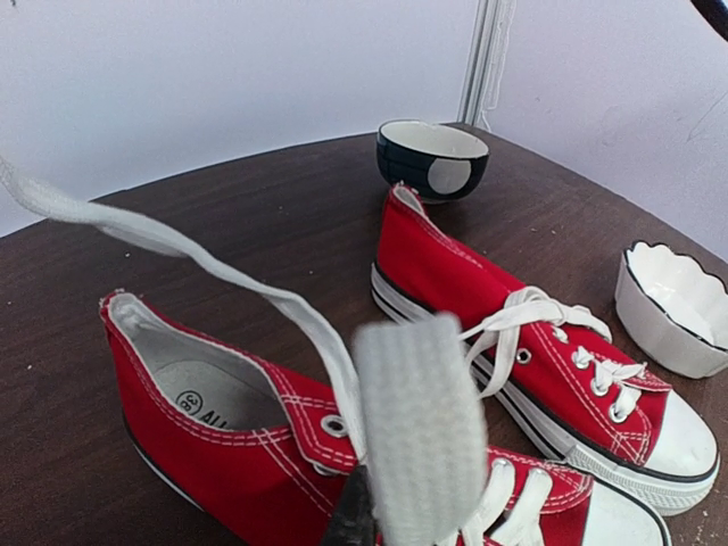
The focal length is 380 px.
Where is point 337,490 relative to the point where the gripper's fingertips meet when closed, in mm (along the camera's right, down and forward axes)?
(-12, 7, 8)

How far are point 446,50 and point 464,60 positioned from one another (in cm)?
6.4

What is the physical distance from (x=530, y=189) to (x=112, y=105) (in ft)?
1.65

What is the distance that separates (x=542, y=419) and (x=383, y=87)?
1.778 feet

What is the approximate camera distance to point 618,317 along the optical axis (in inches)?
10.64

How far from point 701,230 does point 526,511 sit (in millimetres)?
601

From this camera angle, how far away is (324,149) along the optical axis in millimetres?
472

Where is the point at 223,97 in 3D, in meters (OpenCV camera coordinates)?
(-0.180, -0.223, 0.397)

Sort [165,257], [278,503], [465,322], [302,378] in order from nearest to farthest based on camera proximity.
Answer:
[278,503]
[302,378]
[465,322]
[165,257]

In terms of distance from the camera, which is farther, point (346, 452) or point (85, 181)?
point (85, 181)

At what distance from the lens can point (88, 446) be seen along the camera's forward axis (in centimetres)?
14.6

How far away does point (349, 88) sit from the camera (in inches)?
20.13

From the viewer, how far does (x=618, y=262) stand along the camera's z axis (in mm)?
340

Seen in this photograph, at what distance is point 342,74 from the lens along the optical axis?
1.607ft

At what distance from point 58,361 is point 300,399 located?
18.2 centimetres

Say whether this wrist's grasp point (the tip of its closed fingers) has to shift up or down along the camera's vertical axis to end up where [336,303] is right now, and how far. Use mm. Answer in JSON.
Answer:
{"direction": "up", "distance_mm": 41}

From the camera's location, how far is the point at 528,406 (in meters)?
0.17

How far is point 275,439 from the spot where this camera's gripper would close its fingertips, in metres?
0.04

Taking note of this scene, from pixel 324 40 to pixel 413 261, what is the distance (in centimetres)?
39.4

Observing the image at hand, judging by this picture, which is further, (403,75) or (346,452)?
(403,75)

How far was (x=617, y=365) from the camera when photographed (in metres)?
0.17

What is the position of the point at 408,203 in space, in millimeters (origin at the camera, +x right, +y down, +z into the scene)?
(20, -48, 221)

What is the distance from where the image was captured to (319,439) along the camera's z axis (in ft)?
0.36

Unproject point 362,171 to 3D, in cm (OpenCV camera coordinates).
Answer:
(-1.3, -13.0, 42.7)

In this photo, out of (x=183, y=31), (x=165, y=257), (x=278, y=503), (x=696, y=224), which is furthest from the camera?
(x=696, y=224)

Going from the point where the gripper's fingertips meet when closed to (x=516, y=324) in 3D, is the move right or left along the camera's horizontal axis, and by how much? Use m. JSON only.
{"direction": "right", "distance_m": 0.065}

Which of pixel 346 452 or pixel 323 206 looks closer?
pixel 346 452
